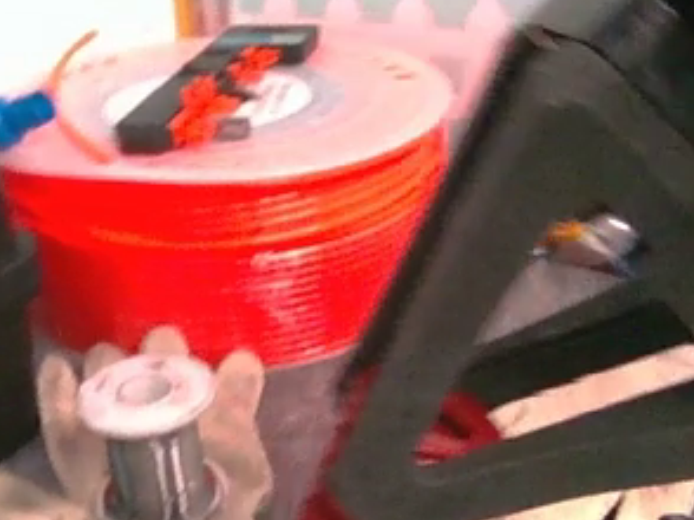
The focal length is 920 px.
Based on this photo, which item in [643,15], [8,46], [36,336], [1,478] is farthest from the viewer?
[8,46]

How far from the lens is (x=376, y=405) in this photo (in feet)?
0.47

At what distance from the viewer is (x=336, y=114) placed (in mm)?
583

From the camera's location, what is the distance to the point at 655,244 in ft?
0.42

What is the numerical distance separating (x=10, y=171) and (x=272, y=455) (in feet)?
0.70

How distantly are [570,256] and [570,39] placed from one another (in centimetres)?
55.5

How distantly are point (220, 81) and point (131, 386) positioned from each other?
26.4cm

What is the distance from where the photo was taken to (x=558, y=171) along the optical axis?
0.12 meters

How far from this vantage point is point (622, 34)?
12.2 centimetres

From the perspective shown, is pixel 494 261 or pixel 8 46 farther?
pixel 8 46

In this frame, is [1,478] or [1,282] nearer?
[1,282]

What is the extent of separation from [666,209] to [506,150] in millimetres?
22

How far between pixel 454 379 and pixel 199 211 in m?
0.36

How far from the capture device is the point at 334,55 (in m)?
0.71

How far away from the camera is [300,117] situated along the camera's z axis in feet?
1.90

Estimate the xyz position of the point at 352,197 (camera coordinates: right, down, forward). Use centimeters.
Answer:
(0.2, -3.5, 52.2)

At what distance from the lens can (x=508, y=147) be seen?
0.413 feet

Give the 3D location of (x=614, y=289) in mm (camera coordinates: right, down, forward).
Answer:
(51, 6, 187)

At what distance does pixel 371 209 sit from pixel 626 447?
393 millimetres

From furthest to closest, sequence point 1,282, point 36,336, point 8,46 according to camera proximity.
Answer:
point 8,46 > point 36,336 > point 1,282

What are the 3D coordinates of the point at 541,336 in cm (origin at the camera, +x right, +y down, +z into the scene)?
(3.8, 1.5, 19.1)

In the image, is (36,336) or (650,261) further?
(36,336)

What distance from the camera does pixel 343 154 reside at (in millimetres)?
521
